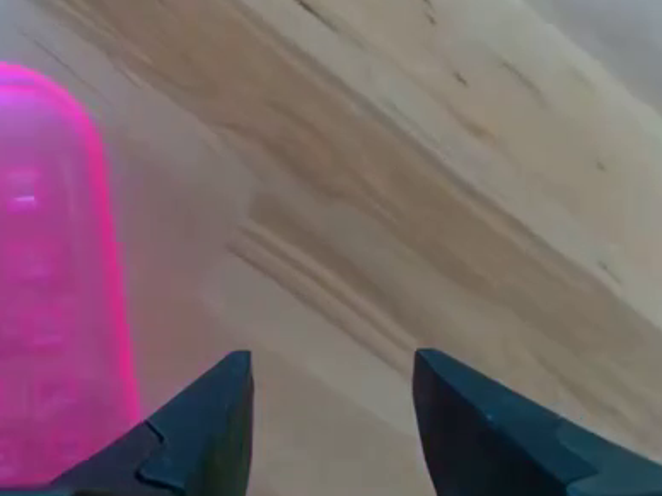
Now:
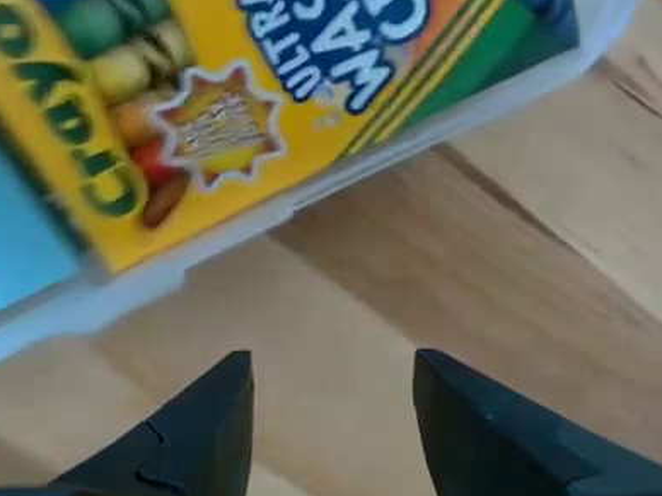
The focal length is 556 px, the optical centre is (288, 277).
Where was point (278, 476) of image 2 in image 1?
out of view
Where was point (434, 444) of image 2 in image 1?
on the gripper
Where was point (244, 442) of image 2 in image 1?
on the gripper
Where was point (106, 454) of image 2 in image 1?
on the gripper
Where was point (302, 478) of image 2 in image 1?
out of view
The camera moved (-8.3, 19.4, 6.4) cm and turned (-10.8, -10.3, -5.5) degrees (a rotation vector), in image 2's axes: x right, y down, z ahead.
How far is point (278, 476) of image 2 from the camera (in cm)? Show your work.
Match in image 1: out of view, so can't triangulate
Estimated depth: about 16.5 cm
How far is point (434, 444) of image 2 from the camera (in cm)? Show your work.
Match in image 1: it moves with the camera, so can't triangulate
Estimated depth: about 9.4 cm
